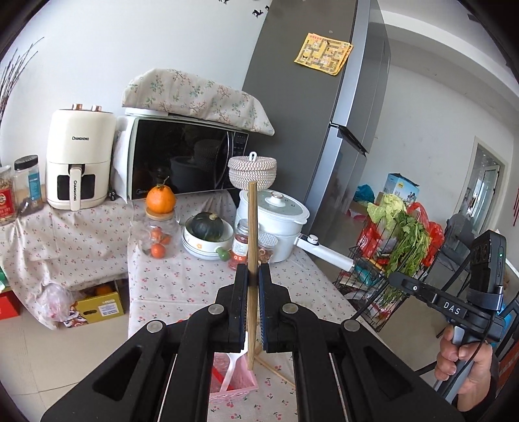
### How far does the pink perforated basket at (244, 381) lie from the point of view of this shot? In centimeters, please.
23.3 cm.

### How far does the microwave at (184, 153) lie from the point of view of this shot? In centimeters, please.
59.8 cm.

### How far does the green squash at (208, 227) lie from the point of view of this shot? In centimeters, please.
57.0 cm.

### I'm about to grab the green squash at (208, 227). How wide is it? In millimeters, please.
102 mm.

